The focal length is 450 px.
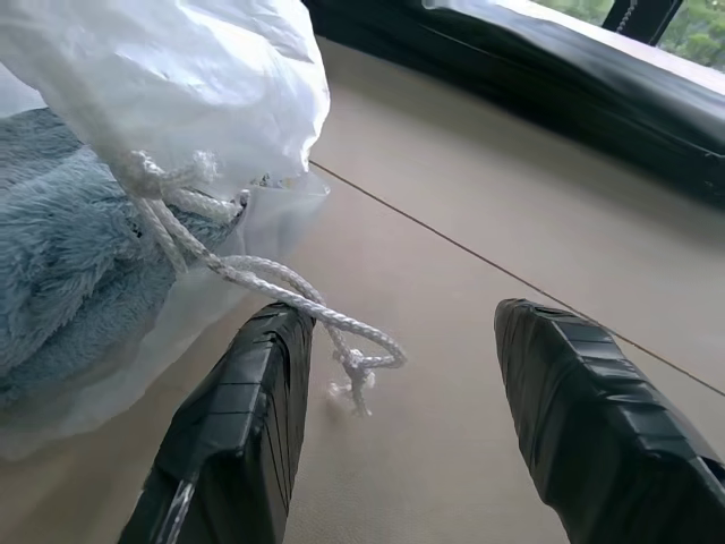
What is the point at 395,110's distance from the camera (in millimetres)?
298

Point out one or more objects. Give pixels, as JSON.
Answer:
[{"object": "cord", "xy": [284, 289]}]

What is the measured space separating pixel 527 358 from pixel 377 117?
0.237 metres

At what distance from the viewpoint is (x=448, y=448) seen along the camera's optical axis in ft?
0.456

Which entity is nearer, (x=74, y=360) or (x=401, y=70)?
(x=74, y=360)

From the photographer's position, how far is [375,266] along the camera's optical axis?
0.653ft

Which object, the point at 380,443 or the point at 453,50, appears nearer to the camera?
the point at 380,443

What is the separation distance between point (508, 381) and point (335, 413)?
0.213ft

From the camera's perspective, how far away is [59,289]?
85 mm

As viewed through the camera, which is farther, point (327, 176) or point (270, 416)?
point (327, 176)

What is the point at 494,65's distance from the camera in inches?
11.84

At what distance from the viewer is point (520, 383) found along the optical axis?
0.275ft

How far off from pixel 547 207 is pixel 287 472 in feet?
0.722

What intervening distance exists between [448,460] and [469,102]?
10.26 inches

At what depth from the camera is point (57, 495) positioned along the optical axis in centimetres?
11.8

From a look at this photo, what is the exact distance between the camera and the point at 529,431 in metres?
0.078

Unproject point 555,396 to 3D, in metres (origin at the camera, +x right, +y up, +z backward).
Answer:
(0.031, -0.019, -0.069)

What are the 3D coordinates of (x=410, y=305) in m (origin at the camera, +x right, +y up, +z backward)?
(0.022, -0.014, -0.186)
